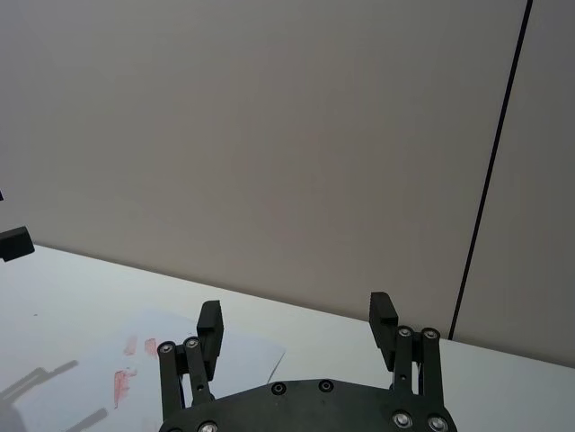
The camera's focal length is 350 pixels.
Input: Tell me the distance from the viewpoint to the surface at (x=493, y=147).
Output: Close to 0.389 metres.
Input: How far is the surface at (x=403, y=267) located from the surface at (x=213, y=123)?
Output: Looks like 0.316 metres.
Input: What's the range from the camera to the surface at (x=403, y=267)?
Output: Roughly 0.456 metres.
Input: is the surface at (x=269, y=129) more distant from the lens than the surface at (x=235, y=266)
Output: No.
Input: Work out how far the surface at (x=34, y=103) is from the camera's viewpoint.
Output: About 0.546 metres from the camera.
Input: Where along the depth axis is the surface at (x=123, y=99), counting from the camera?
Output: About 0.503 metres from the camera.
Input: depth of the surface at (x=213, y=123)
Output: Roughly 0.475 metres.
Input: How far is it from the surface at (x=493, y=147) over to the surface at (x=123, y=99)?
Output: Somewhere around 0.488 metres.
